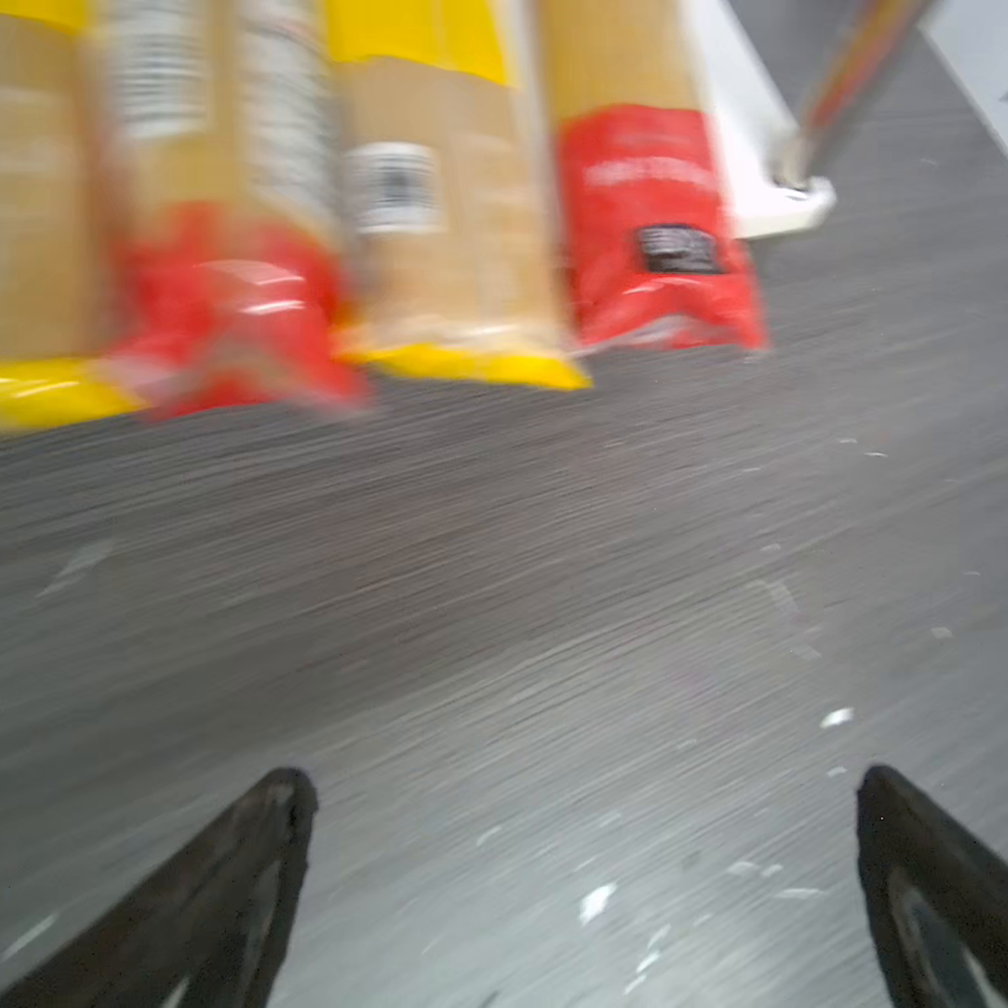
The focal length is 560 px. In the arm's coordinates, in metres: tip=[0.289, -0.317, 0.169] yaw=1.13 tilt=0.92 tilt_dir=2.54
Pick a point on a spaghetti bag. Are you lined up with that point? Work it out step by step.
Spaghetti bag: pixel (664, 285)
Going straight down, the gripper lands at: (486, 784)
Gap right in the picture ≈ 0.049 m
Gap up in the picture ≈ 0.163 m
Picture right, in the arm's axes = (cos(yaw), sin(yaw)) = (cos(1.13), sin(1.13)) = (0.427, 0.904)
Picture up, in the arm's axes = (-sin(yaw), cos(yaw)) = (-0.904, 0.427)
Move = gap right · picture right + gap up · picture up = 0.049 · (0.427, 0.904) + 0.163 · (-0.904, 0.427) = (-0.126, 0.114) m
Target = tip + move = (0.289, -0.317) + (-0.126, 0.114) = (0.163, -0.203) m
Distance to move = √((-0.126)² + 0.114²) = 0.170 m
Lined up (within 0.02 m)? 0.170 ≥ 0.02, so no
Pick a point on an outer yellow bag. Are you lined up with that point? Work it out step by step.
Outer yellow bag: pixel (463, 302)
Going straight down, the gripper lands at: (486, 784)
Gap right in the picture ≈ -0.027 m
Gap up in the picture ≈ 0.146 m
Picture right, in the arm's axes = (cos(yaw), sin(yaw)) = (cos(1.13), sin(1.13)) = (0.427, 0.904)
Picture up, in the arm's axes = (-sin(yaw), cos(yaw)) = (-0.904, 0.427)
Move = gap right · picture right + gap up · picture up = -0.027 · (0.427, 0.904) + 0.146 · (-0.904, 0.427) = (-0.144, 0.038) m
Target = tip + move = (0.289, -0.317) + (-0.144, 0.038) = (0.145, -0.279) m
Distance to move = √((-0.144)² + 0.038²) = 0.149 m
Lined up (within 0.02 m)? 0.149 ≥ 0.02, so no
